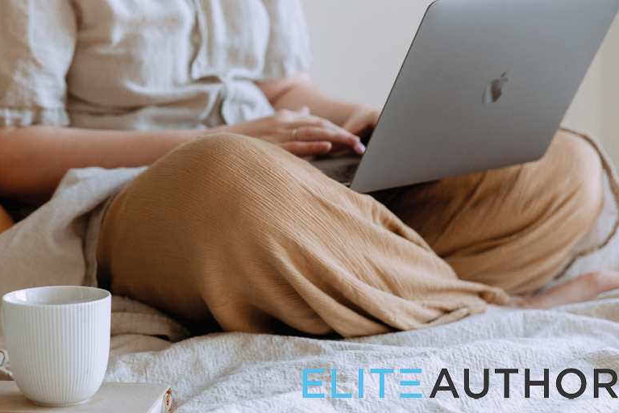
Q: The white ceramic mug @ (57, 342) is how far from the tan linen pants @ (339, 239)?
A: ~32.0 cm
Q: The surface at (151, 285) is how far from the surface at (222, 144)?
A: ~16.9 cm
Q: The surface at (241, 264) is how far from the surface at (331, 195)?
A: ~11.0 cm
Q: Find the depth of the white ceramic mug.
A: ~70.1 cm
Q: Can you tell how far the surface at (151, 285) is from the camera?
A: ~97.0 cm
